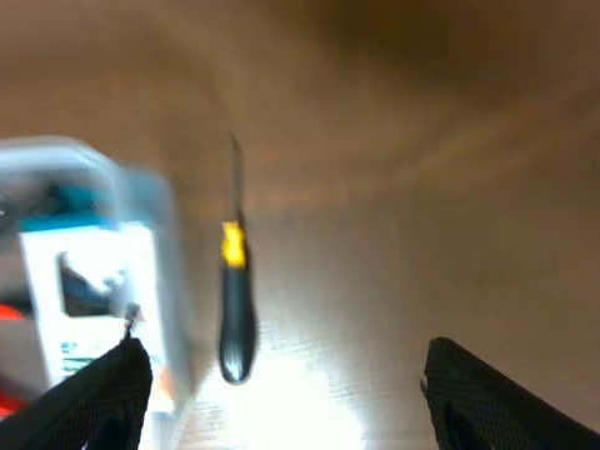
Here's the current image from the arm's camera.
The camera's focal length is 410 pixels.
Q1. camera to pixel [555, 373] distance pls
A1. 26.4cm.

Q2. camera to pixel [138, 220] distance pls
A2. 24.5cm.

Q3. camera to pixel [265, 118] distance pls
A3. 25.1cm.

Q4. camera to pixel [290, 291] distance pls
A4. 26.3cm.

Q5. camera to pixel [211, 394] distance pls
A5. 27.3cm.

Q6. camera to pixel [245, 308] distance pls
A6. 25.4cm.

